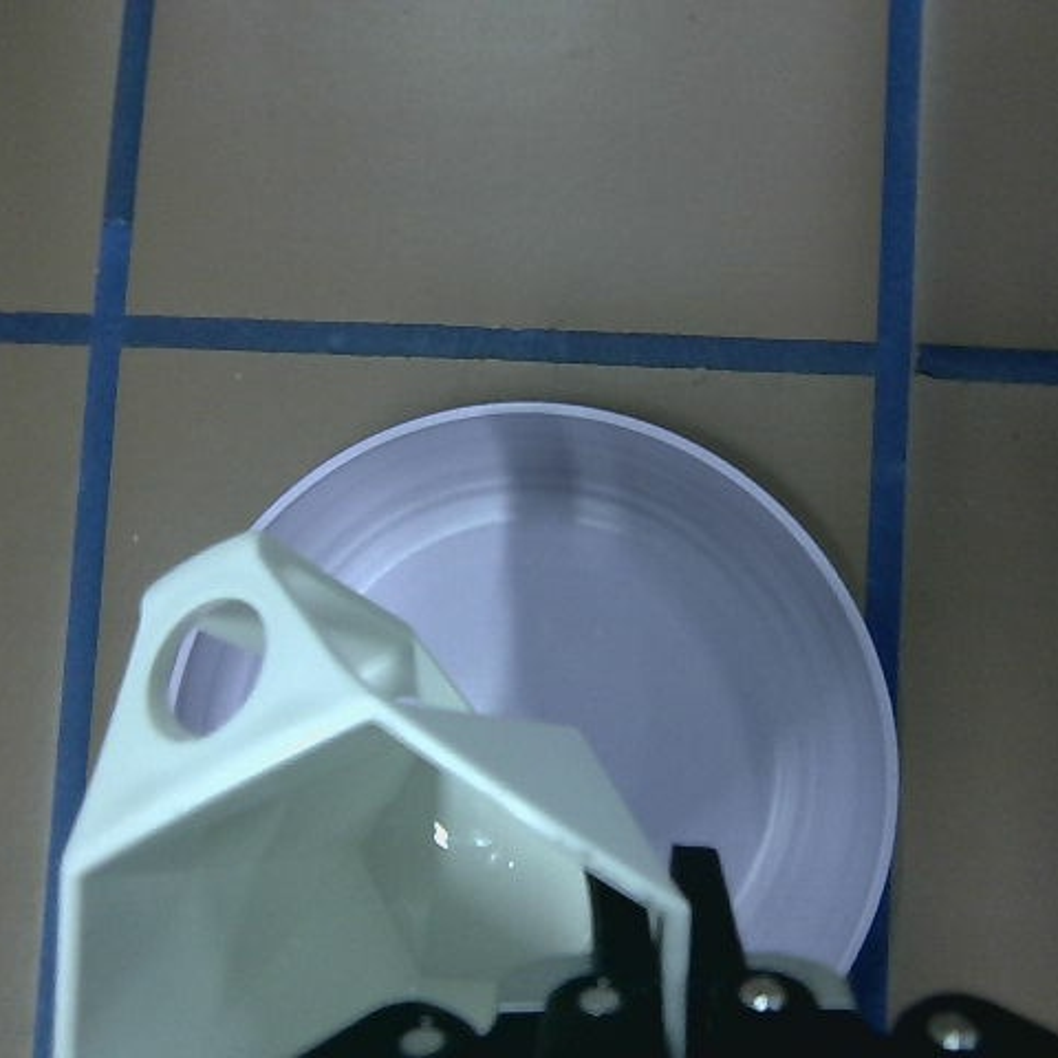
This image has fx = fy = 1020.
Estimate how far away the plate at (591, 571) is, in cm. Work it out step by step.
True span ≈ 16.7 cm
Opposite edges: (410, 422), (892, 835)
Span in the image = √((892 − 410)² + (835 − 422)²) = 635 px
Distance from the camera = focal length × true span ÷ span in the image = 1020 × 16.7 ÷ 635 = 26.8 cm
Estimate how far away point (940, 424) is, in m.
0.29
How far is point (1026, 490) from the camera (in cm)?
29.0
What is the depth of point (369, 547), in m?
0.29
